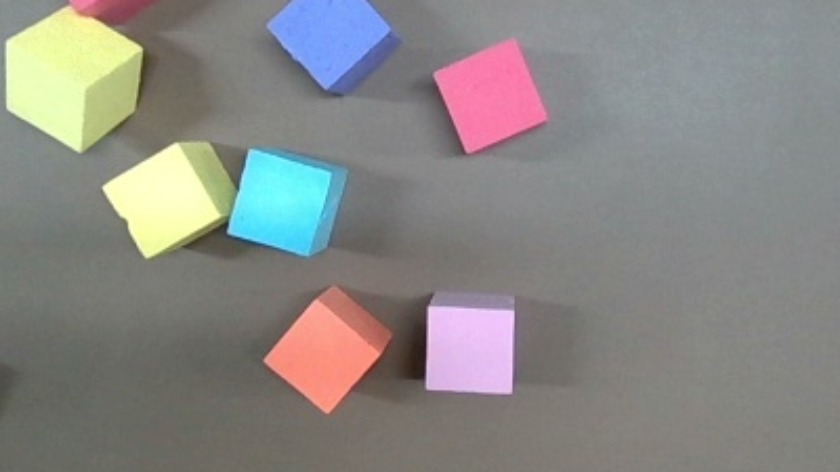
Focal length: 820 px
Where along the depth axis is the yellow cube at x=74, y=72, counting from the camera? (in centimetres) 52.4
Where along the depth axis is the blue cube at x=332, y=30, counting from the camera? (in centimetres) 53.5
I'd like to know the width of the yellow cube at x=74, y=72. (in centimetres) 9.2
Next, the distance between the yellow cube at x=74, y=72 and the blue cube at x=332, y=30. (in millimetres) 169
